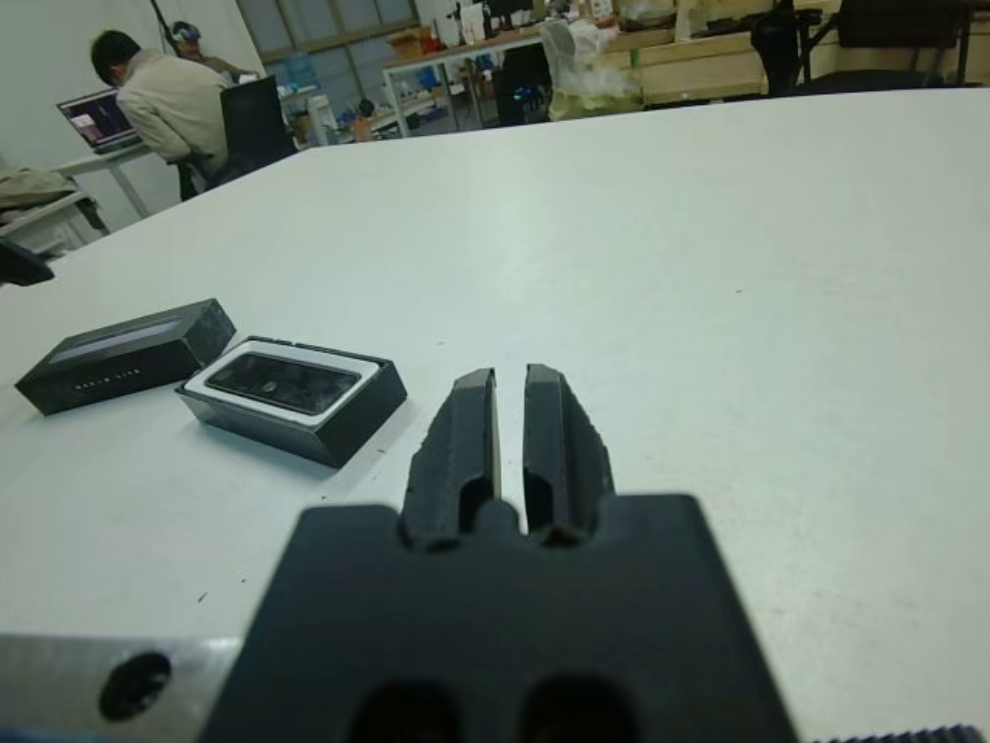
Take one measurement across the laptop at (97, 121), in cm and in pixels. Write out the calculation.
True size ≈ 28.2 cm
Opposite edges: (85, 96), (112, 150)
Apparent size = √((112 − 85)² + (150 − 96)²) = 60 px
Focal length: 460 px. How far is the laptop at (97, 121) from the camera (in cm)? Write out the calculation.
Depth = focal length × true size ÷ apparent size = 460 × 28.2 ÷ 60 = 216.2 cm
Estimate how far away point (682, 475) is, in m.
0.153
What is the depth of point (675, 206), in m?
0.324
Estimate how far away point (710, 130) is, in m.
0.446
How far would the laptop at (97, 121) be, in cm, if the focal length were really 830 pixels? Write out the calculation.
Depth = focal length × true size ÷ apparent size = 830 × 28.2 ÷ 60 = 390.1 cm
